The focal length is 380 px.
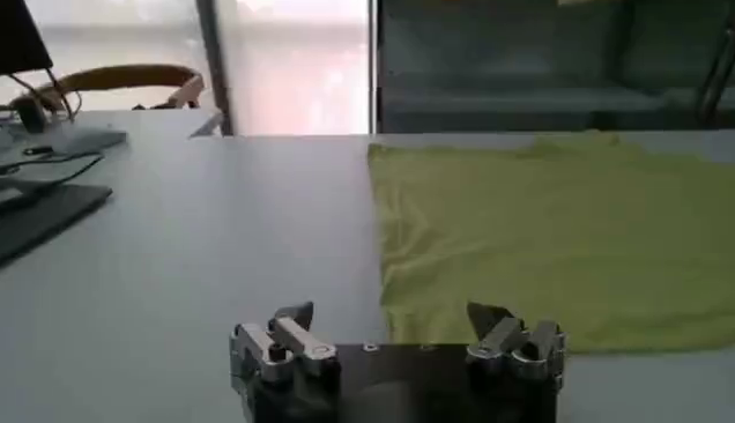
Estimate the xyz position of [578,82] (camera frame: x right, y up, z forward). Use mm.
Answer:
(770, 470, 1386)

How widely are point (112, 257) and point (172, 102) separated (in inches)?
44.04

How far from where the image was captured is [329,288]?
1.049 feet

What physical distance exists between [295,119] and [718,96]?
152.8 cm

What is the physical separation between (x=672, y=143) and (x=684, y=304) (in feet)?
1.51

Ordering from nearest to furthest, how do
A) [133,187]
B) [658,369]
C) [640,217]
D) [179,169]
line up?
[658,369]
[640,217]
[133,187]
[179,169]

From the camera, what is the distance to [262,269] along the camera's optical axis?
1.124 ft

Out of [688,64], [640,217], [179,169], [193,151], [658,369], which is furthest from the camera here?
[688,64]

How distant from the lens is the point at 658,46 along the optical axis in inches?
53.31

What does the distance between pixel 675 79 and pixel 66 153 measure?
1.68 metres

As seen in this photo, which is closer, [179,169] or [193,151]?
[179,169]

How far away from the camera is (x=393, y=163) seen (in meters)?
0.56

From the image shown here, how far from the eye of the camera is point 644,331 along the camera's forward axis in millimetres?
272

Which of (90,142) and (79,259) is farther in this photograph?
(90,142)

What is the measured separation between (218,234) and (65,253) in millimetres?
143

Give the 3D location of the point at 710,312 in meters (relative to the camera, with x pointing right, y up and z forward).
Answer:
(0.262, -0.077, 0.288)

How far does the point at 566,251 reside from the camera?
1.189 feet

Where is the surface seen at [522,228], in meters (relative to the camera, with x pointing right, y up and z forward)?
(0.163, -0.018, 0.399)

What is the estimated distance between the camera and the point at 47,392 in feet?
0.77

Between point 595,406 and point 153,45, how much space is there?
1.99m

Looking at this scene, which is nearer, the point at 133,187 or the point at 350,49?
the point at 133,187

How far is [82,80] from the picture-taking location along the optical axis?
156.4cm

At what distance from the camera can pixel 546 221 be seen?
413mm
